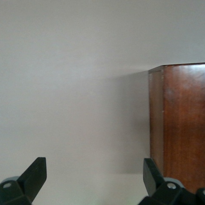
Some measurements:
The box at (x=201, y=128) lies to the gripper's right.
The forward offset of the box at (x=201, y=128) from the gripper's fingertips along the gripper's pointing direction is 24.1 cm.
